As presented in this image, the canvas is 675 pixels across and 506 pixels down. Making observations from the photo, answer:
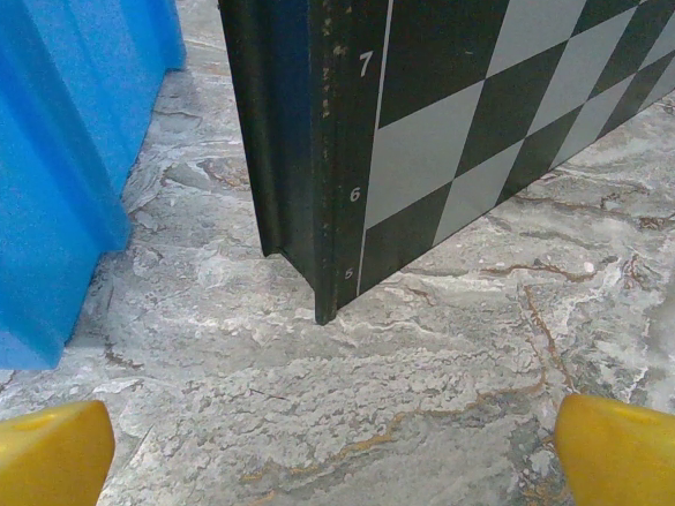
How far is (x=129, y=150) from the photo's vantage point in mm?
212

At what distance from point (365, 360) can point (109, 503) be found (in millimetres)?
91

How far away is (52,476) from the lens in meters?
0.075

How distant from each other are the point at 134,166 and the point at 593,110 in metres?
0.215

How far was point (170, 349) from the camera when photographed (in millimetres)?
162

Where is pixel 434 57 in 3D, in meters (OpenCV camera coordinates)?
(0.023, -0.046, 0.106)

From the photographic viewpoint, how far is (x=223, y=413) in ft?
0.489

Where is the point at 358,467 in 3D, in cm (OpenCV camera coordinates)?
(0.6, 6.7, 14.0)

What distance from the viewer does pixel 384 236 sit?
15.5 cm

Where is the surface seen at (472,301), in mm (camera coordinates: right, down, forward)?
(53, 19, 177)

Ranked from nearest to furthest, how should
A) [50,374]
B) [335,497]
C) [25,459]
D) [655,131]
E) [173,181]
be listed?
[25,459] → [335,497] → [50,374] → [173,181] → [655,131]

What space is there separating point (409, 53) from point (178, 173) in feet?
0.490

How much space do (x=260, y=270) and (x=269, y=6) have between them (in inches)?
4.20

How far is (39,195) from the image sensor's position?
134 mm

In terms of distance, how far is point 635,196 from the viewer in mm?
214

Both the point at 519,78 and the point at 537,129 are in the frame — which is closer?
the point at 519,78

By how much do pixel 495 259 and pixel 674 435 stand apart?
121 millimetres

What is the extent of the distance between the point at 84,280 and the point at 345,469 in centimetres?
11.8

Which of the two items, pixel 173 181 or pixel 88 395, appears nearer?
pixel 88 395

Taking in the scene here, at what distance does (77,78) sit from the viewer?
6.18 inches

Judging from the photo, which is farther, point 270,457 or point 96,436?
point 270,457

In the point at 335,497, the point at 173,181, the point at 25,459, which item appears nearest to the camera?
the point at 25,459

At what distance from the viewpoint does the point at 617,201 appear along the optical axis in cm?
21.2
